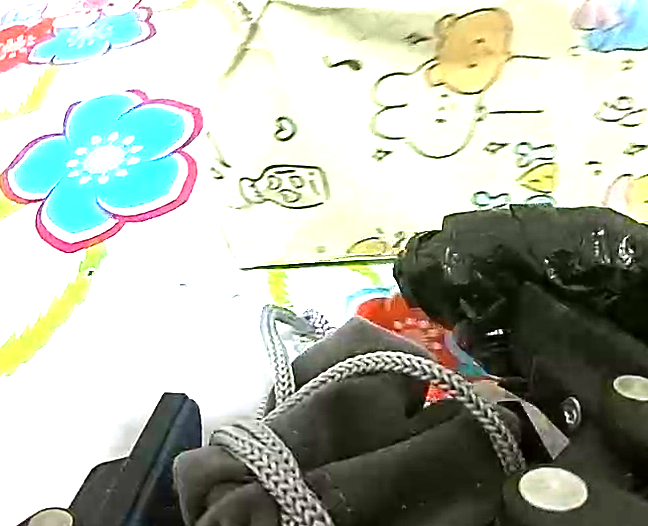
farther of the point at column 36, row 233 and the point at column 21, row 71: point at column 21, row 71
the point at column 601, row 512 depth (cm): 5.5
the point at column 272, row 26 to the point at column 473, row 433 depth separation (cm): 3.4
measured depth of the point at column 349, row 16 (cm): 12.4
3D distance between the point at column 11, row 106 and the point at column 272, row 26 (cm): 20.0
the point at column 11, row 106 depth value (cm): 26.2
